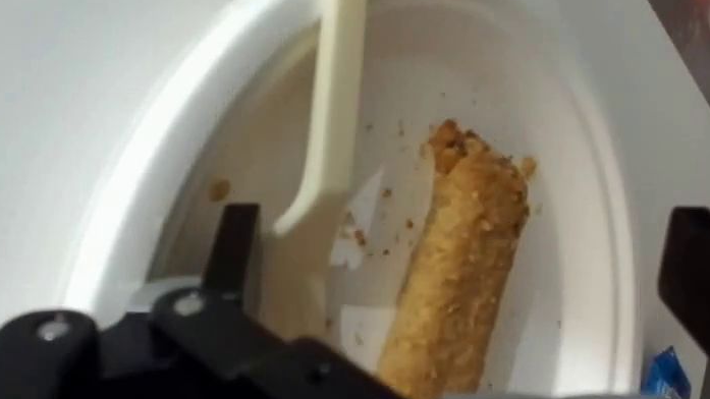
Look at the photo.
Camera distance of the spot at pixel <261, 343>? Tell me briefly.
=> The spot at pixel <261, 343> sits about 10.2cm away.
Camera distance of the spot at pixel <588, 155>? Tell me briefly.
=> The spot at pixel <588, 155> sits about 25.6cm away.
Camera distance of the fork @ <342, 37>? Tell me briefly.
=> The fork @ <342, 37> sits about 16.3cm away.
Camera distance of the spot at pixel <554, 73>? Tell me briefly.
=> The spot at pixel <554, 73> sits about 23.7cm away.
